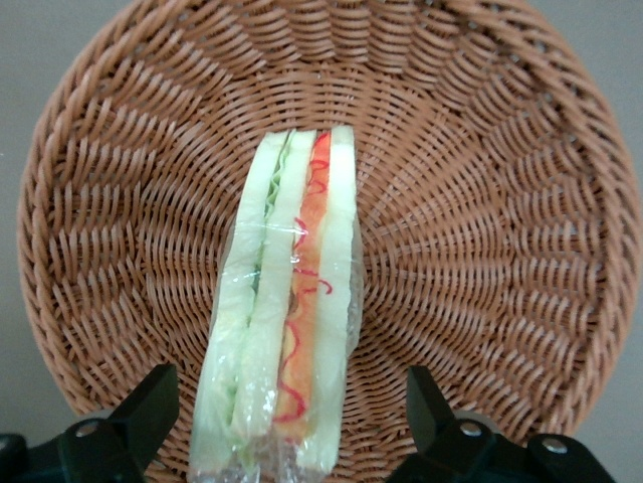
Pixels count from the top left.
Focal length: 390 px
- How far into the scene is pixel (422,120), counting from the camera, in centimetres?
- Looks like 20.7 cm.
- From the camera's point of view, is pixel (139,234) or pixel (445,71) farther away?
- That's pixel (139,234).
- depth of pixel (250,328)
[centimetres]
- Its depth is about 13.5 cm.
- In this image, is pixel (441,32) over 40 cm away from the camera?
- No
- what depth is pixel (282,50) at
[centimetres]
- Looks like 19.7 cm.
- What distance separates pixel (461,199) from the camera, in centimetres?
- 21.1 cm.
